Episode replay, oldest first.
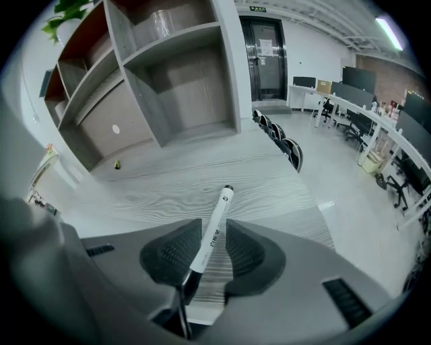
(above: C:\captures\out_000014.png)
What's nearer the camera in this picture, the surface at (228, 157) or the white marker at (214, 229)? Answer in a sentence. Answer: The white marker at (214, 229) is closest.
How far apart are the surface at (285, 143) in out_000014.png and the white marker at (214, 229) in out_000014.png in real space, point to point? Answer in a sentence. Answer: It comes to 0.868 meters.
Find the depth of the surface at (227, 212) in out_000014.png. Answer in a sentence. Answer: I'd say 0.125 meters.
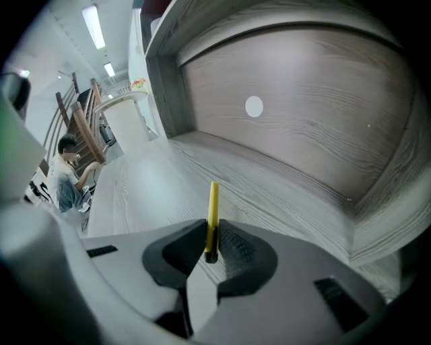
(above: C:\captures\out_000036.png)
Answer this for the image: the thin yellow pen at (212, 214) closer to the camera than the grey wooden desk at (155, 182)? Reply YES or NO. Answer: YES.
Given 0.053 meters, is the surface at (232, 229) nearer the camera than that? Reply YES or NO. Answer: NO.
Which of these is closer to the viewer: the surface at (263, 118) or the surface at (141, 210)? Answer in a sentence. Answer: The surface at (141, 210) is in front.
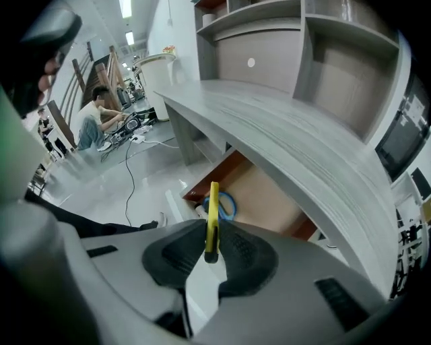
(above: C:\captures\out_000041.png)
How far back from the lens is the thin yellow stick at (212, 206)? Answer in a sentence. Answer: I'd say 0.119 meters.
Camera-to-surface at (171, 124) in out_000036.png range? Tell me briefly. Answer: Looks like 0.387 meters.
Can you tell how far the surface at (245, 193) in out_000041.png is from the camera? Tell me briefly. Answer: Roughly 0.196 meters.
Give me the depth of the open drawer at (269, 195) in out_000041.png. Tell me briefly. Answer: 0.176 meters, roughly.
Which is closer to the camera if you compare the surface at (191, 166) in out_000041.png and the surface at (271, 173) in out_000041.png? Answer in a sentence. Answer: The surface at (271, 173) in out_000041.png is closest.
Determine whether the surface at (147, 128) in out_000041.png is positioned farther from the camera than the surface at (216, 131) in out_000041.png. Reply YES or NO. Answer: YES.
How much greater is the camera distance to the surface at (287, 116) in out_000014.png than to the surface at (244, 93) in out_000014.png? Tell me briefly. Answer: Around 1.798 meters deeper.
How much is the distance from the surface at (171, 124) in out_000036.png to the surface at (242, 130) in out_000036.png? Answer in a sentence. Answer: I get 0.294 meters.
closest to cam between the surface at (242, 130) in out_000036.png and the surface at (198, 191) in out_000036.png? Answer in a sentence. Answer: I'd say the surface at (198, 191) in out_000036.png.
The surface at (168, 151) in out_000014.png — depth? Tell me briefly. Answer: Close to 0.279 meters.
